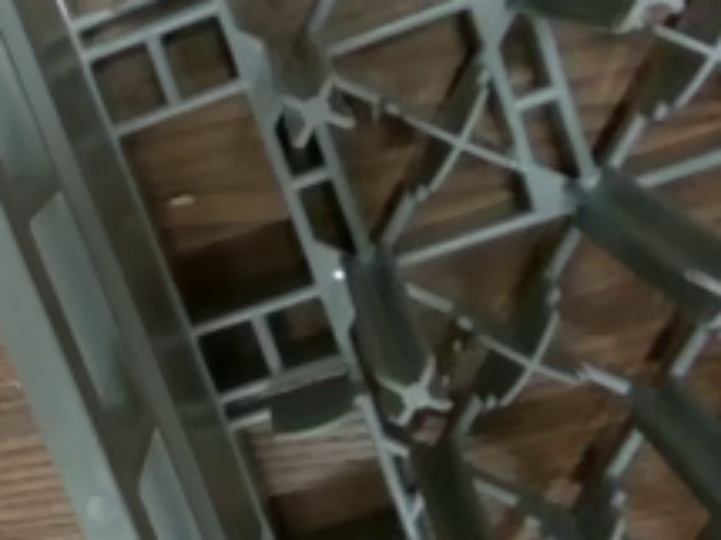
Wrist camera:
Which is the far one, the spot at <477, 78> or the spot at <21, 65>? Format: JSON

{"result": "spot at <477, 78>"}

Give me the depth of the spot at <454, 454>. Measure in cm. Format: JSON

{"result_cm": 28.0}

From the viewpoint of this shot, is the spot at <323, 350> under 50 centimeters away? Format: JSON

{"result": true}

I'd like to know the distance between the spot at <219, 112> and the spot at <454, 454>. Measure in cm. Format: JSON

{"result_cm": 10.1}

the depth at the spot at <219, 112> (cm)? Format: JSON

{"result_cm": 26.2}

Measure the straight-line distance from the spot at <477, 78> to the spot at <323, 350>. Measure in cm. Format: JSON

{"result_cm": 7.4}

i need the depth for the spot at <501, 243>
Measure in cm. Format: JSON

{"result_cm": 27.5}

